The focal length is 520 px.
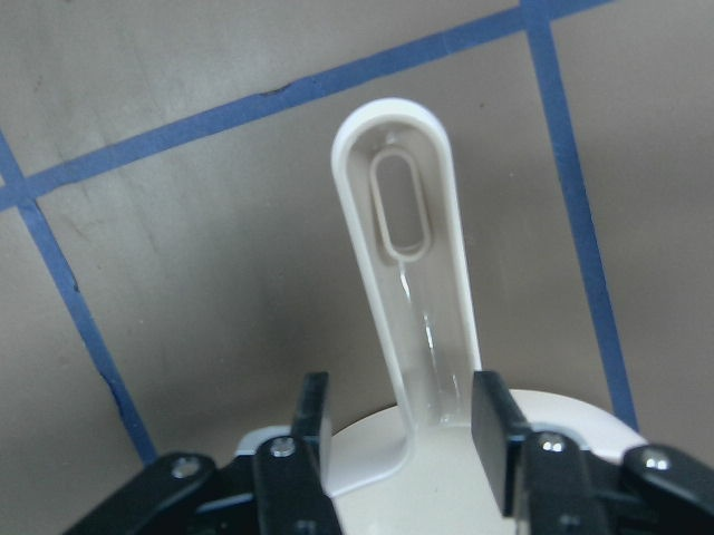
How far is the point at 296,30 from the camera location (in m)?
0.22

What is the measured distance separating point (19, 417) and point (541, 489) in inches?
11.06

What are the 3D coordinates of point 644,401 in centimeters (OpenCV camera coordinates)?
(13.4, 6.5, 25.0)

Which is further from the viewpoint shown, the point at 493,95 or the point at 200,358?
the point at 200,358

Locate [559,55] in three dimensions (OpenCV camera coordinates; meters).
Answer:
(0.080, -0.087, 0.215)

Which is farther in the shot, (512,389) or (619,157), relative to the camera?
(512,389)

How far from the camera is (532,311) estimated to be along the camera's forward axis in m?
0.24

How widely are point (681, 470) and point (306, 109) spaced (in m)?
0.19

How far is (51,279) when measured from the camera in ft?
0.82

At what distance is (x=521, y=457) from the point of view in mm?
104

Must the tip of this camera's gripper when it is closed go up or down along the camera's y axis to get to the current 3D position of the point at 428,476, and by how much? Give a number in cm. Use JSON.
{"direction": "down", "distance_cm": 6.6}

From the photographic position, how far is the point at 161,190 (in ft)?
0.78

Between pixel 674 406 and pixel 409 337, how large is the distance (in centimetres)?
13.3

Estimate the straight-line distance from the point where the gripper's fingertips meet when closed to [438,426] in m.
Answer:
0.10

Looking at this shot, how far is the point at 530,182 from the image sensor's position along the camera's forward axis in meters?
0.23

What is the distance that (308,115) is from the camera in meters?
0.23

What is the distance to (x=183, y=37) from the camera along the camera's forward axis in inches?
8.66

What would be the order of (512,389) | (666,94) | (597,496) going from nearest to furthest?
(597,496) → (666,94) → (512,389)

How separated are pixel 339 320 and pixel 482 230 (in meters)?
0.08

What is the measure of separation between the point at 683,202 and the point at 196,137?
0.705ft

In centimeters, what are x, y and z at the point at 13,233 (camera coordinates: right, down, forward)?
(-16.6, -1.5, 24.5)

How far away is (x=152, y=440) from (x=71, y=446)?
4.4cm

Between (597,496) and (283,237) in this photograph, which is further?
(283,237)

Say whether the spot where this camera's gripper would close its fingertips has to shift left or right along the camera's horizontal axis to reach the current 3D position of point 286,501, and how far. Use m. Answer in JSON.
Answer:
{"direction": "left", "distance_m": 0.024}

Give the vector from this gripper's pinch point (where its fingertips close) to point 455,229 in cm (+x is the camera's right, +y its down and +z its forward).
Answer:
(2.8, -5.5, 7.0)

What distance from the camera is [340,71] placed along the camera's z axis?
0.723 ft

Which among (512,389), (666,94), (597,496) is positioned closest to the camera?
(597,496)
